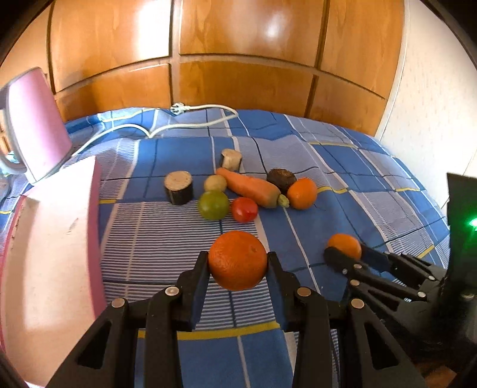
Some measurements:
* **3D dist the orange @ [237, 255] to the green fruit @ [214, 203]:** 3.7 in
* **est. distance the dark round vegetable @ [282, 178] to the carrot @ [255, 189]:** 1.8 in
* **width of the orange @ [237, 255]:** 1.4 in
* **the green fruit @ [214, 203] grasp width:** 1.3 in
